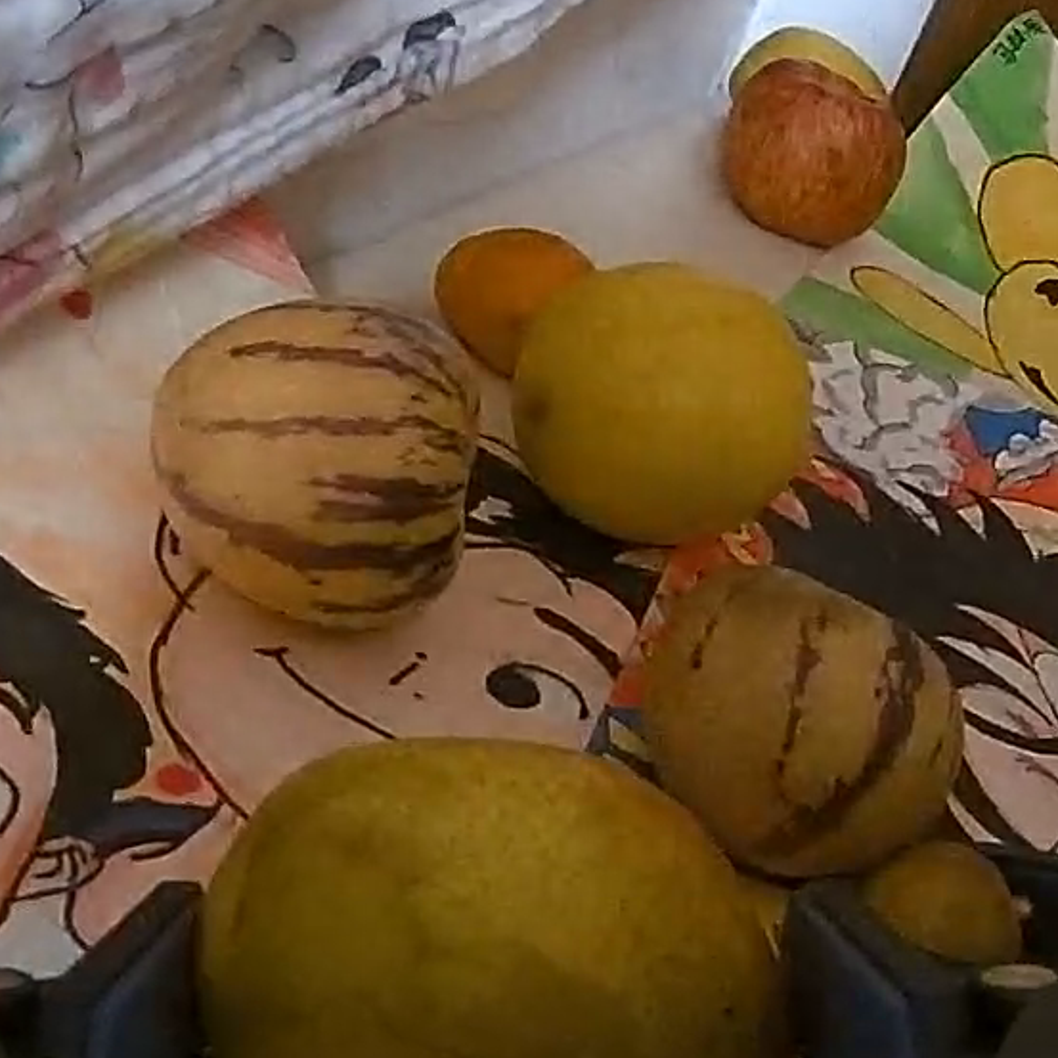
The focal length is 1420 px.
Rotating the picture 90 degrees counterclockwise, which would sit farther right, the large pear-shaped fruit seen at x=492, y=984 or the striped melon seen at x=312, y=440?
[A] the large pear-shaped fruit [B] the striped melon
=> A
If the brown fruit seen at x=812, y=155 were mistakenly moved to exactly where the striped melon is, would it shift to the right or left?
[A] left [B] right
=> A
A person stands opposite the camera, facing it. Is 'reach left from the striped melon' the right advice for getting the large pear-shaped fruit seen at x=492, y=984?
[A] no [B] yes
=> B
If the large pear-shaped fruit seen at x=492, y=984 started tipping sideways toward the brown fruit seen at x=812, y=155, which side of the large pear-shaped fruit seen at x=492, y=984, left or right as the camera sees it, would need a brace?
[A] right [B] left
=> A
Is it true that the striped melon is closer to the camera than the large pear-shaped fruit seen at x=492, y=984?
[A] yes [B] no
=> B
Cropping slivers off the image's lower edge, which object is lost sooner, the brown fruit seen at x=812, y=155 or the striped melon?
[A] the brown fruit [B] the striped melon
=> B
